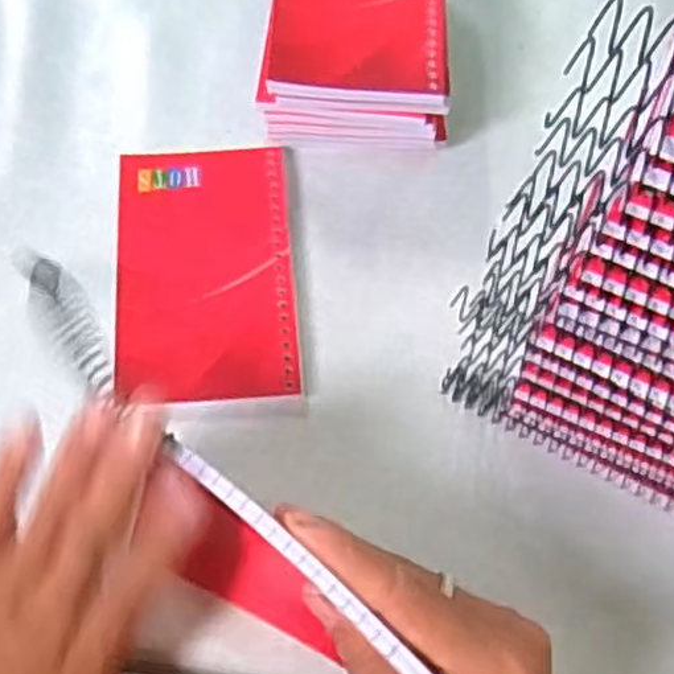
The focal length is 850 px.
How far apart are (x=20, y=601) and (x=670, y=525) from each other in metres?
0.253

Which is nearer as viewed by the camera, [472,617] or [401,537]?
[472,617]

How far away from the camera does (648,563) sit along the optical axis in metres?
0.350

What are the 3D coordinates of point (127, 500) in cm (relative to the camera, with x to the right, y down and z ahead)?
(-6.9, 5.3, 28.0)

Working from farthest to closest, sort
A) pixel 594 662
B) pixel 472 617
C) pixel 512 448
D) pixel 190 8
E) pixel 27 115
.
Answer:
pixel 190 8 → pixel 27 115 → pixel 512 448 → pixel 594 662 → pixel 472 617

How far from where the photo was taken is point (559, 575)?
346 millimetres

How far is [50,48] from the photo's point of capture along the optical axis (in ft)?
1.447

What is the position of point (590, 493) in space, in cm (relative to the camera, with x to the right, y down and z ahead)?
(10.5, 6.5, 36.0)

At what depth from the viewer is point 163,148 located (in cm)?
41.7

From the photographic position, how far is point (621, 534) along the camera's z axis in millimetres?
353

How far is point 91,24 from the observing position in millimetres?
448

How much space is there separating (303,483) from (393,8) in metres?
0.223

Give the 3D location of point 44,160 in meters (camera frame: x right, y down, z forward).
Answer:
(-0.143, -0.086, 0.411)

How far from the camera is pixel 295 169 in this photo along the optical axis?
16.52 inches

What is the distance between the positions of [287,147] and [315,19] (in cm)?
6.4

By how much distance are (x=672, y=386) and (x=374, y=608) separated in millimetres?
116

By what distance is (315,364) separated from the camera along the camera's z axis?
0.379 meters

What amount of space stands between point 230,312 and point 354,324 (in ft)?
0.186

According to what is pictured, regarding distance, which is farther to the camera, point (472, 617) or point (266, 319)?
point (266, 319)

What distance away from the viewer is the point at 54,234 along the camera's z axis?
390 mm

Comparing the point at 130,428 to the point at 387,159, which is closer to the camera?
the point at 130,428

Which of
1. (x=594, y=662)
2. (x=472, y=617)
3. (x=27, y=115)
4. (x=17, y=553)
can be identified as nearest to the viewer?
(x=472, y=617)
